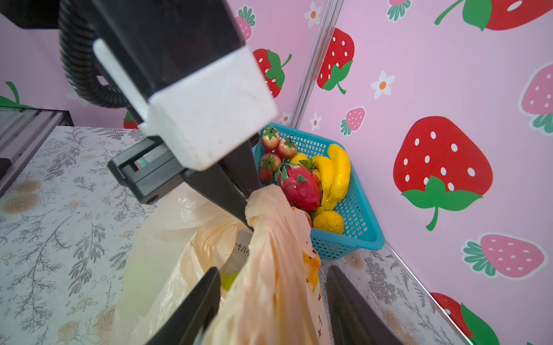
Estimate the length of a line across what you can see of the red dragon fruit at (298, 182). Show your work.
Real span ≈ 11.3 cm
Edge pixels: (289, 164), (314, 210)
Span in pixels = sqrt((314 - 289)^2 + (210 - 164)^2) = 52 px
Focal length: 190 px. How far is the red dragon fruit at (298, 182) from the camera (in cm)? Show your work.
Depth = focal length * real span / span in pixels = 190 * 11.3 / 52 = 41.3 cm
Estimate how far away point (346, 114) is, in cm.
61.5
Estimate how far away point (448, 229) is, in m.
0.392
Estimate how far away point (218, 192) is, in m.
0.118
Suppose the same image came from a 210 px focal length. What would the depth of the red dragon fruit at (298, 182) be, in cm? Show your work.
Depth = focal length * real span / span in pixels = 210 * 11.3 / 52 = 45.6 cm
